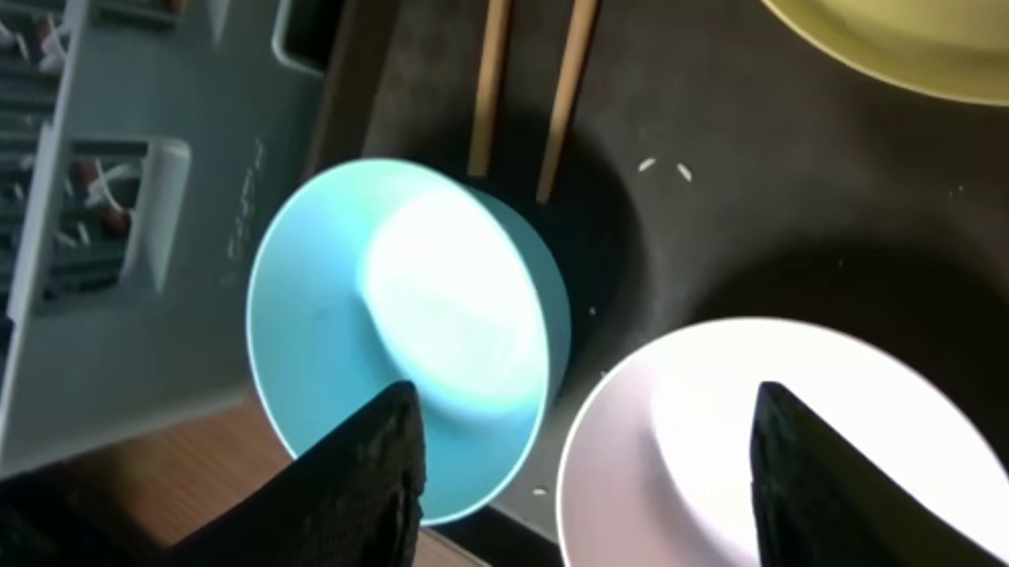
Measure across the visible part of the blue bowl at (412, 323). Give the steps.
Real span ≈ 11.3 cm
Edges: (258, 256), (545, 406)
Span in the image = √((545 - 258)² + (406 - 256)²) = 324 px
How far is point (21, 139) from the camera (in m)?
0.340
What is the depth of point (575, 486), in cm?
19.7
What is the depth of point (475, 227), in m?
0.244
